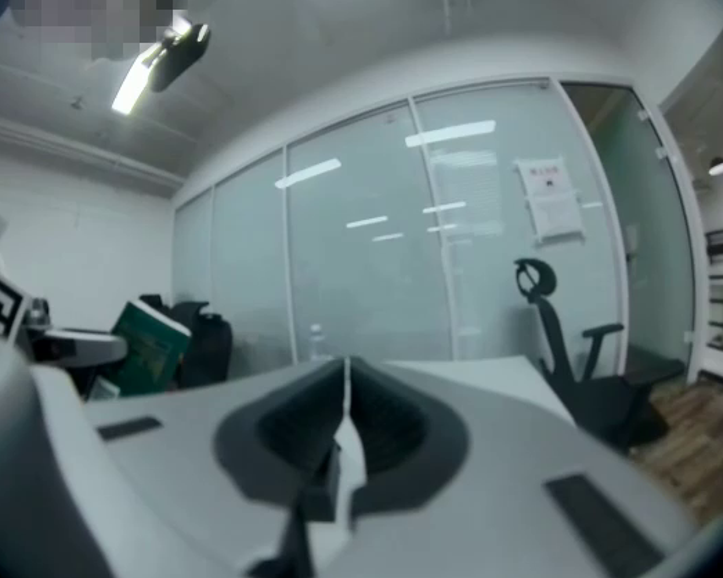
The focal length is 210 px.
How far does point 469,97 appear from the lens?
943mm

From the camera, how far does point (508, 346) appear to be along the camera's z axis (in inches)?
40.16

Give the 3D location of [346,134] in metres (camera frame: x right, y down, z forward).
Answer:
(-0.099, -1.121, 1.258)

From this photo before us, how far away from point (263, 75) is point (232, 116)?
634mm

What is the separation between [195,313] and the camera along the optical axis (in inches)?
27.74

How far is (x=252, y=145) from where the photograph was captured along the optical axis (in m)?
1.59

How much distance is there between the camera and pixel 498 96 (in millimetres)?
875

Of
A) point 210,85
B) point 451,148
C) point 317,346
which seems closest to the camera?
point 317,346

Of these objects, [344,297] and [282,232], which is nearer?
[344,297]

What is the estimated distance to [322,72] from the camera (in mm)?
1282

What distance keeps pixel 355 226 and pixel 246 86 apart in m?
2.31

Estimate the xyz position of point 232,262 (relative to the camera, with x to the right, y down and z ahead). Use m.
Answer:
(-1.185, -0.224, 1.695)

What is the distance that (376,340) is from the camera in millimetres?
1276

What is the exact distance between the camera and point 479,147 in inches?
38.48

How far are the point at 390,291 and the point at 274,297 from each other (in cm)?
90.3

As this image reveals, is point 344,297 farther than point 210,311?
No

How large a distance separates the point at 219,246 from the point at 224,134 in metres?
1.44

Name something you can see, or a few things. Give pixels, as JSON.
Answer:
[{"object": "tissue pack", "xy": [149, 343]}]
